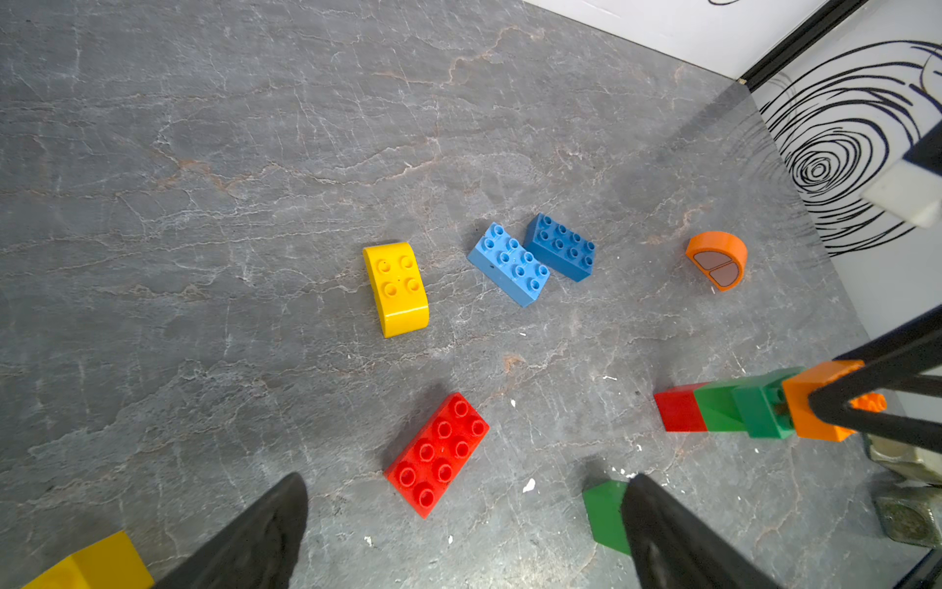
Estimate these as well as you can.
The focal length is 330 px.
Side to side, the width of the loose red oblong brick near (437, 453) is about 1.3 inches.
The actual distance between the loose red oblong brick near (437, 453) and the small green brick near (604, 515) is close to 5.1 inches.
